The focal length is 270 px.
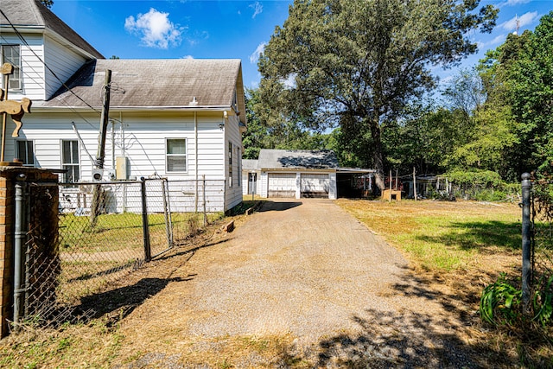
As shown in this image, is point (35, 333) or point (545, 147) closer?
point (35, 333)

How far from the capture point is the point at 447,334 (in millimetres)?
2580

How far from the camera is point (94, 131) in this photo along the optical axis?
9906 mm

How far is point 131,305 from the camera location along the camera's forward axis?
315 cm

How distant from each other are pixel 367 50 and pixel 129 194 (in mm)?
15088

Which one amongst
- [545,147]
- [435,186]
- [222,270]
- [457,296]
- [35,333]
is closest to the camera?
[35,333]

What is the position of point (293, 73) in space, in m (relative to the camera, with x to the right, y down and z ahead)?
(1.10, -7.19, 17.80)

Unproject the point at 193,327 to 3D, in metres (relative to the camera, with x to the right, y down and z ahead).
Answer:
(-0.83, 1.42, 2.71)

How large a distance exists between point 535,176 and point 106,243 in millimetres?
7288

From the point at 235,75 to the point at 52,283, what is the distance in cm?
977

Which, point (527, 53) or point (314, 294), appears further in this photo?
point (527, 53)

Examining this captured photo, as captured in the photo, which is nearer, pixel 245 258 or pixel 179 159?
pixel 245 258

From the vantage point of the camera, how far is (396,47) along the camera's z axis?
50.3ft

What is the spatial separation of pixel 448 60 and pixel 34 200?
2202 centimetres

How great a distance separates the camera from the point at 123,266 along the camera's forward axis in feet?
14.6

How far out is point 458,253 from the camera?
5.36 m

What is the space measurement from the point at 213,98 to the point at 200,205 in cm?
388

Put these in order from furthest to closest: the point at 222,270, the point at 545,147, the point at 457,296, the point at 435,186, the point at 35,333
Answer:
the point at 435,186 > the point at 545,147 > the point at 222,270 > the point at 457,296 > the point at 35,333

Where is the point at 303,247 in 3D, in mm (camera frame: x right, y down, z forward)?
(587, 1360, 5902)

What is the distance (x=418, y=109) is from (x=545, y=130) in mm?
8788

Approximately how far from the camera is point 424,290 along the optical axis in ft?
11.9

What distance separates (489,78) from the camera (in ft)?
88.6

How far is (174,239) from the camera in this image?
624 cm
